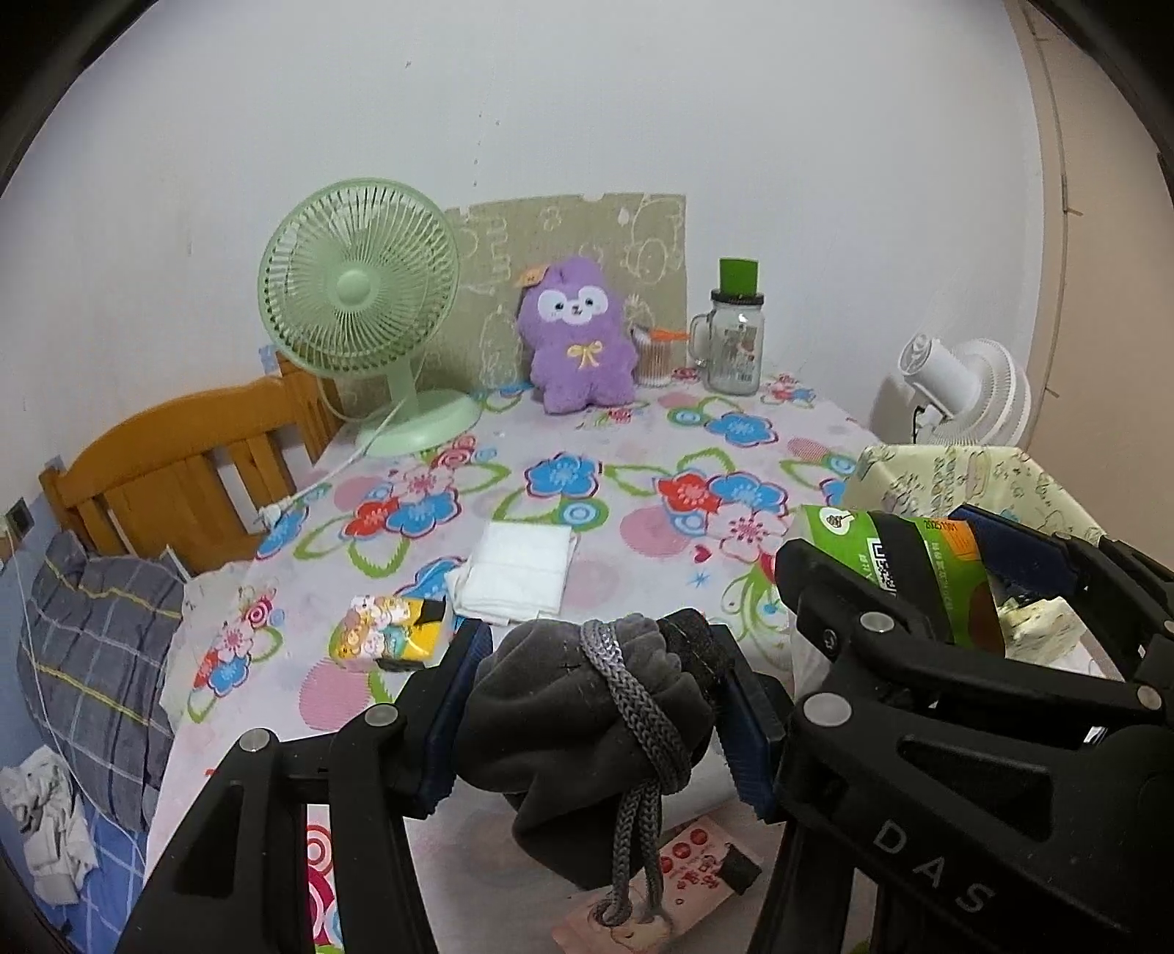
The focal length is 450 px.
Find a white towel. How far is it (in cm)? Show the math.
Position in the image: (515, 574)
Endpoints: (454, 570), (566, 577)
Size in the image = √((566 - 454)² + (577 - 570)²) = 112 px
Physical size ≈ 7.7 cm
Distance = focal length · physical size / size in the image = 450 · 7.7 / 112 = 30.9 cm
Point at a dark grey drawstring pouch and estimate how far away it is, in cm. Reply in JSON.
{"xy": [585, 723], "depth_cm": 8.3}
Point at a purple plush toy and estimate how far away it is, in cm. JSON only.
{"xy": [572, 326], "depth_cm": 53.4}
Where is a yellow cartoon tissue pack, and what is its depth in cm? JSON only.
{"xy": [393, 634], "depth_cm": 25.5}
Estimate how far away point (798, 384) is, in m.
0.63
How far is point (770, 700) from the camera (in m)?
0.08
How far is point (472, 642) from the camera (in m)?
0.10
